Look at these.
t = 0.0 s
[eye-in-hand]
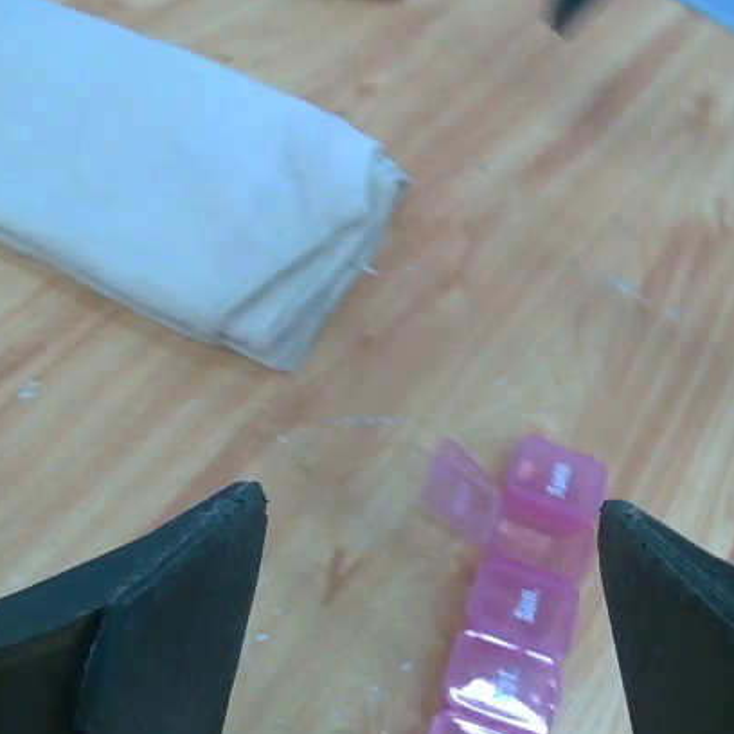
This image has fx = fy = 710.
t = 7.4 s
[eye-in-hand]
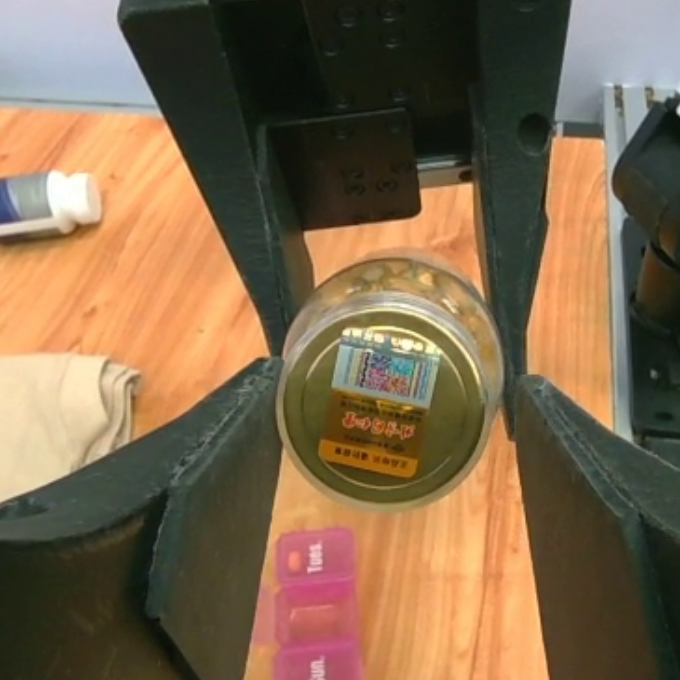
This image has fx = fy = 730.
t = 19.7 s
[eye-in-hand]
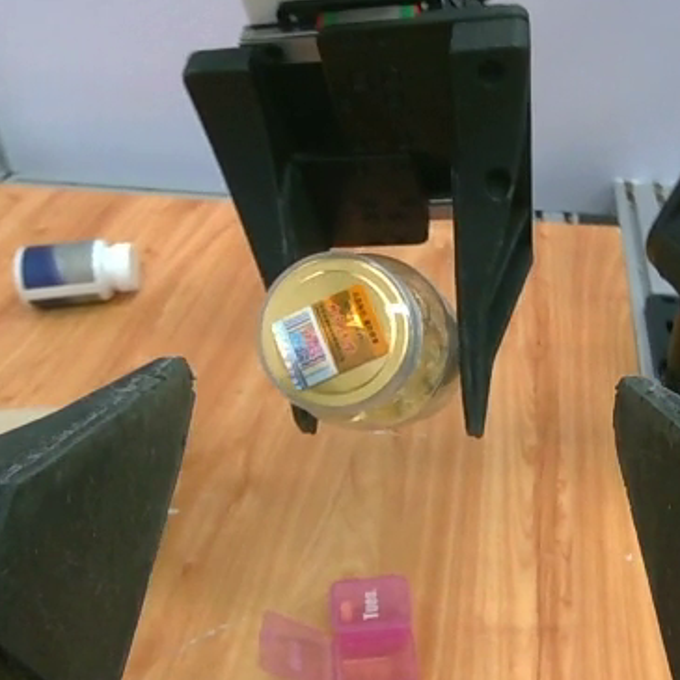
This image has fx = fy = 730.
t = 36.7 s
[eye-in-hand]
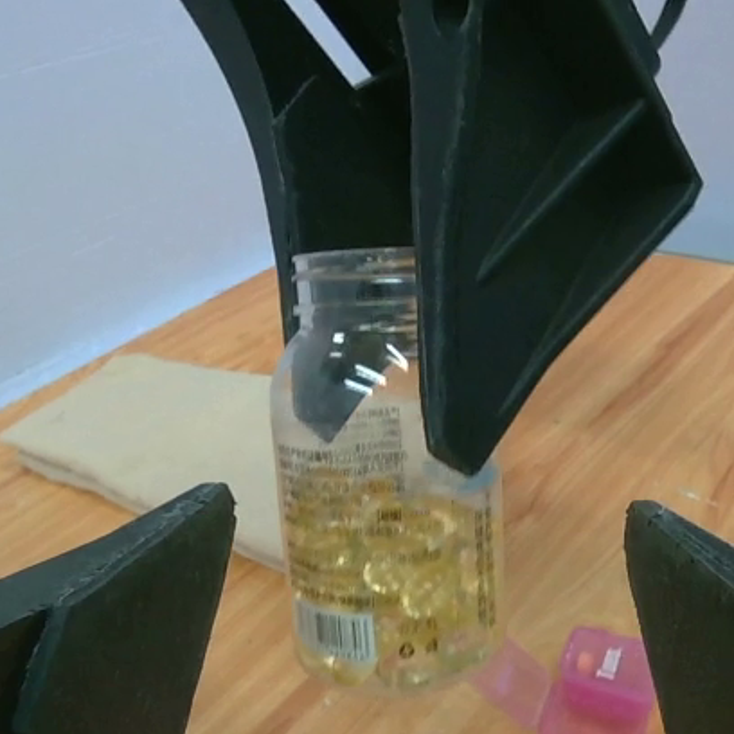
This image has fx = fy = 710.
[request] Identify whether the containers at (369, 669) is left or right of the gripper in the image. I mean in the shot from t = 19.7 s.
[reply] left
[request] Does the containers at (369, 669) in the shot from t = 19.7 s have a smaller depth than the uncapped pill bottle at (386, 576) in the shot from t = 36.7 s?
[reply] no
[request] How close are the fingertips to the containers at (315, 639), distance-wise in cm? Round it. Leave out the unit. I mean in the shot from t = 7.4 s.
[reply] 25
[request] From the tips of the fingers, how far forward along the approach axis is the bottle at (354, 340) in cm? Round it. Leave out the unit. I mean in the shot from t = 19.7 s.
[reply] 2
